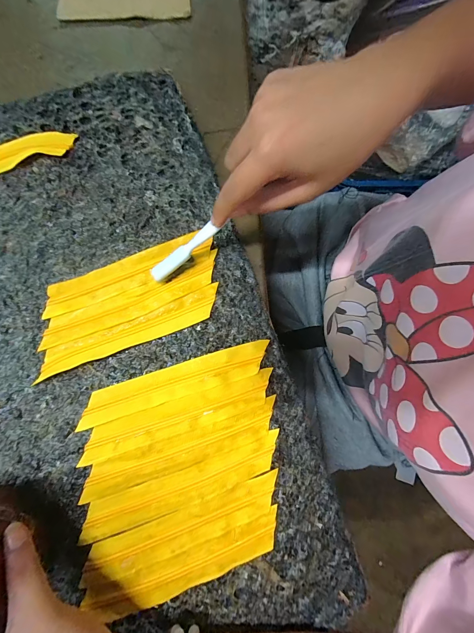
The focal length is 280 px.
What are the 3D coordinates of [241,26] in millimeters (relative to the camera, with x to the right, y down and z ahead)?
(6, -351, 343)

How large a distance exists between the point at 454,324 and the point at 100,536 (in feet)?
1.04

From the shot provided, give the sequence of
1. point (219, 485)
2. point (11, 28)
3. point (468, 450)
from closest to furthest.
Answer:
point (468, 450) → point (219, 485) → point (11, 28)

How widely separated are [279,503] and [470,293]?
0.22 metres

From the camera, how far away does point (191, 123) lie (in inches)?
11.96

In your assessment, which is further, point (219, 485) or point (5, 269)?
point (5, 269)

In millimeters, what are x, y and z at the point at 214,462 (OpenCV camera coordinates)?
(-19, 127, 245)

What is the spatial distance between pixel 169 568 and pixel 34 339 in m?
0.23

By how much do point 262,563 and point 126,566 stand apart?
112 millimetres

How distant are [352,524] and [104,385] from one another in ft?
3.45

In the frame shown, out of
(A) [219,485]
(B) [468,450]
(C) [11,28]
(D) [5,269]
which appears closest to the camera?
(B) [468,450]

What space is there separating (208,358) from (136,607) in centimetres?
20.3

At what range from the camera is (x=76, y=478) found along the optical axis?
0.24m

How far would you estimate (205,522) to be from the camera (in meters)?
0.24

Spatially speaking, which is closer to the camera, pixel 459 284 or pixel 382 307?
pixel 459 284

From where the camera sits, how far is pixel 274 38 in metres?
0.49

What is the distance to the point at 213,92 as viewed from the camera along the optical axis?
0.32 metres

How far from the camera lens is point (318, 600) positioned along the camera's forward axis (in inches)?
9.24

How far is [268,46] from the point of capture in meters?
0.51

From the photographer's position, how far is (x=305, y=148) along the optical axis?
6.39 inches

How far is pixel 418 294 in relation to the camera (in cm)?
21.9

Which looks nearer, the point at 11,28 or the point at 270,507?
the point at 270,507

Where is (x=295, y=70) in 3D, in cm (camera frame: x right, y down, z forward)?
(3.6, -15.0, 17.3)
